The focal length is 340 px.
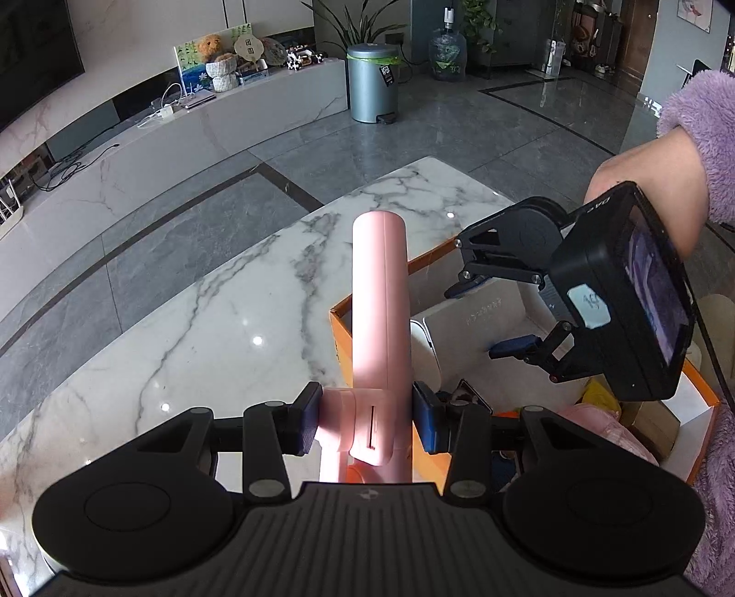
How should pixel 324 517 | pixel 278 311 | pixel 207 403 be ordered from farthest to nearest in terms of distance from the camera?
pixel 278 311, pixel 207 403, pixel 324 517

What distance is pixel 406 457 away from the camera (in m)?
0.125

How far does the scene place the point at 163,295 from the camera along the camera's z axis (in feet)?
3.075

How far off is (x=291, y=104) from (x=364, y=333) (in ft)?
5.488

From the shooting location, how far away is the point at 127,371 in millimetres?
326

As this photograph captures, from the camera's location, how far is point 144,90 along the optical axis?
43.75 inches

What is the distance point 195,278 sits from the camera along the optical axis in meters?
0.967

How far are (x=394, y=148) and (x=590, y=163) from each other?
40.53 inches

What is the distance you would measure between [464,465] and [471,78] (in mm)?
2766

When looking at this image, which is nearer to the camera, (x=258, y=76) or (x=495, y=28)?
(x=258, y=76)

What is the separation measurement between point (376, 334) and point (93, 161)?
1.538 meters

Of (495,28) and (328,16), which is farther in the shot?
(495,28)

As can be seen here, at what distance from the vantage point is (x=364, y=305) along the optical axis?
0.143 metres

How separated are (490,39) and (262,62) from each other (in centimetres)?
165.9

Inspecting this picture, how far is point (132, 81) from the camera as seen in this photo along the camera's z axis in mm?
1001

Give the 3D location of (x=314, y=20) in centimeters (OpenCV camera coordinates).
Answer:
(-29.0, -154.0, 134.8)

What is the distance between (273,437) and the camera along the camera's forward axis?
0.260 feet

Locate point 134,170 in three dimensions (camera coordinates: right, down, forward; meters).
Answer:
(-0.984, -0.573, 1.106)

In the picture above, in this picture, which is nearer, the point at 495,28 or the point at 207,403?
the point at 207,403

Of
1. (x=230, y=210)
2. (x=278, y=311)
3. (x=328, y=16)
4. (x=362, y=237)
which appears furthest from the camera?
(x=328, y=16)

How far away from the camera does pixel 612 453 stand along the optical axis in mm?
60

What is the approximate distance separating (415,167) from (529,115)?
1.749 metres

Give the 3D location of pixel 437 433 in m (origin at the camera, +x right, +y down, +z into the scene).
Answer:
(0.022, 0.040, 0.101)
